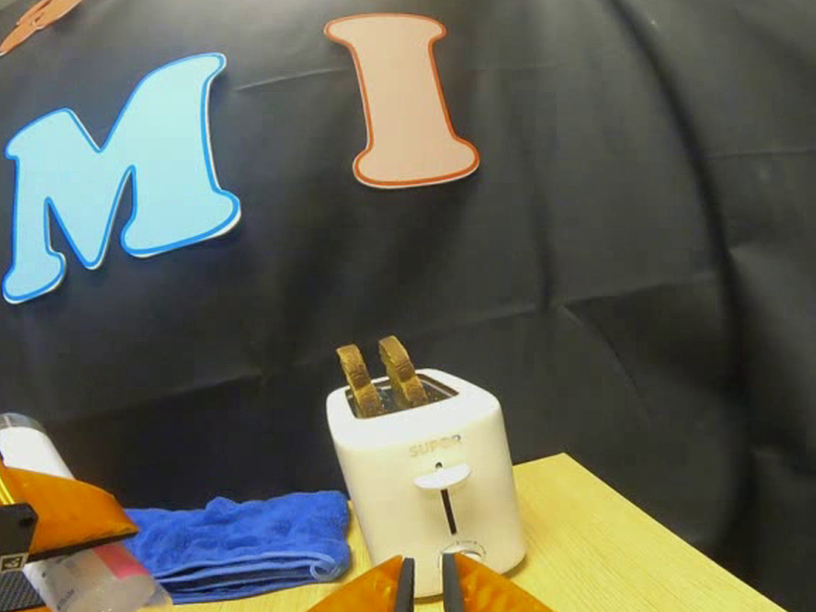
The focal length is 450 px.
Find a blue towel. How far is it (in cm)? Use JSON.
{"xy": [223, 553], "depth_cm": 37.7}
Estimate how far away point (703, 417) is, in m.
0.49
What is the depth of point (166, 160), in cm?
42.2
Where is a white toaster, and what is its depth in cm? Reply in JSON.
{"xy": [424, 454], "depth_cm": 28.9}
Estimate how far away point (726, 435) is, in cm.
46.9
